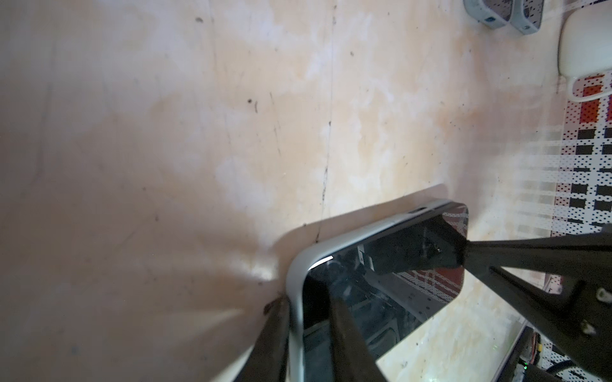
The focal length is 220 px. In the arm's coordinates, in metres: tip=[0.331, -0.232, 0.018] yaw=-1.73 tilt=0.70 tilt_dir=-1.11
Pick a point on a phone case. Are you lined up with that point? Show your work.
Phone case: at (295, 281)
Spot straight below the gripper: (308, 313)
Offset right in the image ≈ -0.005 m
Offset up in the image ≈ 0.015 m
Image right, in the arm's axes = (cos(yaw), sin(yaw)) = (cos(-1.73), sin(-1.73)) = (-0.159, -0.987)
Image up, in the arm's axes = (-sin(yaw), cos(yaw)) = (0.987, -0.159)
Move = offset right × image right + offset up × image up = -0.005 × (-0.159, -0.987) + 0.015 × (0.987, -0.159) = (0.016, 0.003) m
Target = tip + move = (0.331, -0.232) + (0.016, 0.003) = (0.347, -0.229) m
Distance to move = √(0.016² + 0.003²) = 0.016 m
Lined up (within 0.02 m)? 0.016 < 0.02, so yes
